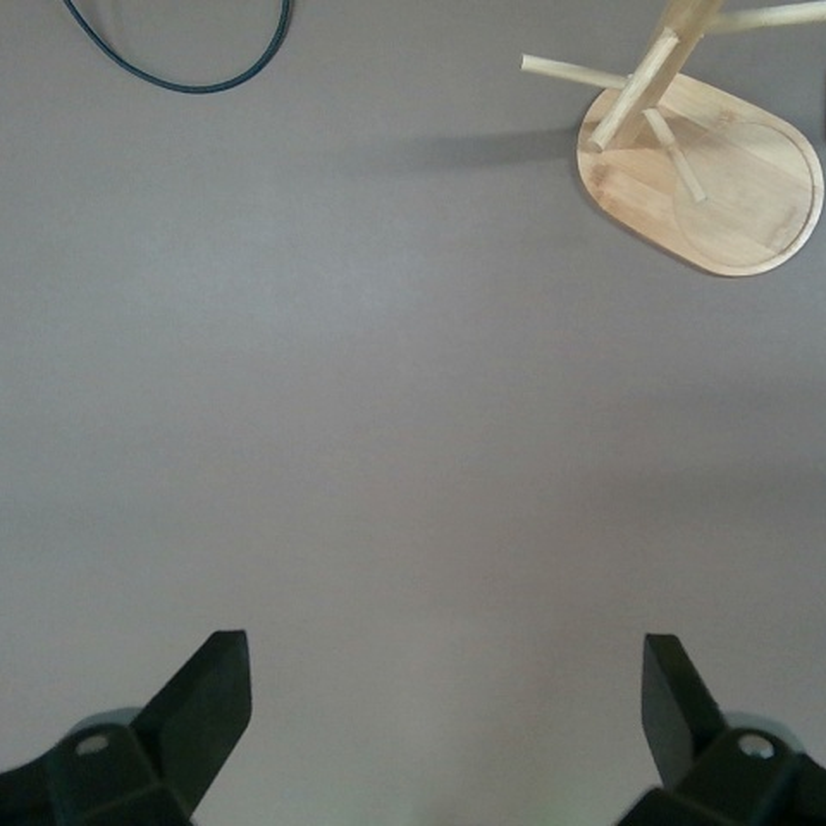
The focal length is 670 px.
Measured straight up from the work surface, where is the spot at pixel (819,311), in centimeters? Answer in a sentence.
It's 0 cm up.
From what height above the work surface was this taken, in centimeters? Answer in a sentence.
The camera is at 61 cm.
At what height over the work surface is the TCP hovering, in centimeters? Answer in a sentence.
The drop is 46 cm.
